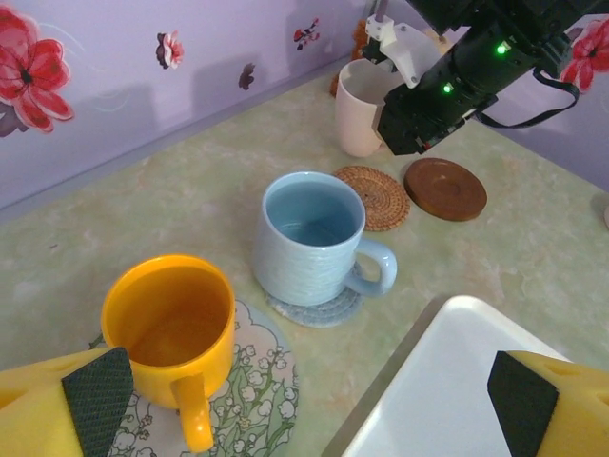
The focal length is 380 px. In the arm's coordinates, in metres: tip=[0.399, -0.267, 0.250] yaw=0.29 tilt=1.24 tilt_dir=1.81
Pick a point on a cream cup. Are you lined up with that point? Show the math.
Cream cup: pixel (357, 119)
Where the gripper would land if lowered vertically: below the image
Offset right in the image ≈ 0.072 m
Offset up in the image ≈ 0.334 m
Image right, in the arm's axes = (cos(yaw), sin(yaw)) = (cos(0.29), sin(0.29)) = (0.958, 0.286)
Image up, in the arm's axes = (-sin(yaw), cos(yaw)) = (-0.286, 0.958)
Move = offset right · image right + offset up · image up = 0.072 · (0.958, 0.286) + 0.334 · (-0.286, 0.958) = (-0.027, 0.341) m
Target = tip + move = (0.399, -0.267) + (-0.027, 0.341) = (0.372, 0.074) m
Length of the move = √((-0.027)² + 0.341²) = 0.342 m
Lined up (within 0.02 m)? 0.342 ≥ 0.02, so no
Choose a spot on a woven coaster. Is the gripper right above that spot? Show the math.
Woven coaster: pixel (379, 195)
Where the gripper would land if lowered vertically: below the image
Offset right in the image ≈ 0.117 m
Offset up in the image ≈ 0.303 m
Image right, in the arm's axes = (cos(yaw), sin(yaw)) = (cos(0.29), sin(0.29)) = (0.958, 0.286)
Image up, in the arm's axes = (-sin(yaw), cos(yaw)) = (-0.286, 0.958)
Move = offset right · image right + offset up · image up = 0.117 · (0.958, 0.286) + 0.303 · (-0.286, 0.958) = (0.025, 0.324) m
Target = tip + move = (0.399, -0.267) + (0.025, 0.324) = (0.424, 0.057) m
Length of the move = √(0.025² + 0.324²) = 0.325 m
Lined up (within 0.02 m)? 0.325 ≥ 0.02, so no
